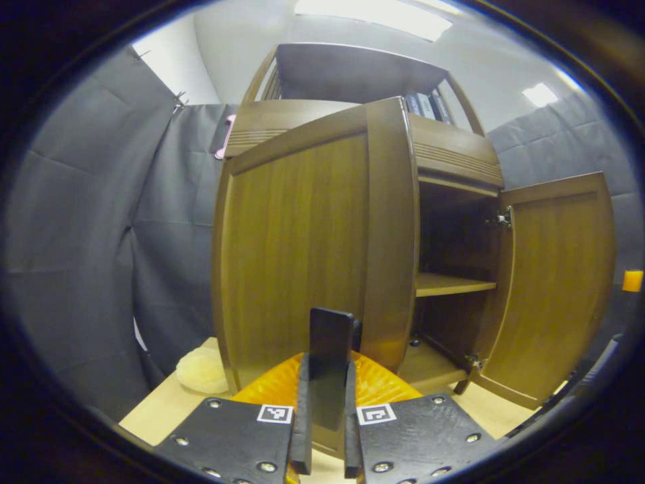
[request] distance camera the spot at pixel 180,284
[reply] About 79.3 cm.
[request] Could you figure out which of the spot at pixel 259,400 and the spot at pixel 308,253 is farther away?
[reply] The spot at pixel 308,253.
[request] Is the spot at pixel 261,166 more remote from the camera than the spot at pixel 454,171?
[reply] Nope.
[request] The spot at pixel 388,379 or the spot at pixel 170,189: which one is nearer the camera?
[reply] The spot at pixel 388,379.
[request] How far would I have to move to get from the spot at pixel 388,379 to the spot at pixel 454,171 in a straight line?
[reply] About 40.7 cm.
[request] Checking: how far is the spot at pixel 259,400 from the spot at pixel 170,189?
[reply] About 105.8 cm.
